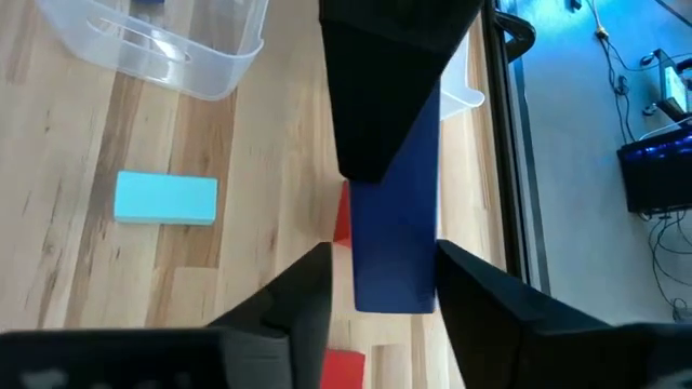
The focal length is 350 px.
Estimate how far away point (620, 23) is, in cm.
305.9
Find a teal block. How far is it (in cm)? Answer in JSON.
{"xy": [164, 199], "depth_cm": 23.1}
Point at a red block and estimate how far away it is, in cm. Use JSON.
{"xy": [344, 362], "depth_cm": 27.9}
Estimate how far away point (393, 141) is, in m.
0.078
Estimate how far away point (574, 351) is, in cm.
4.6
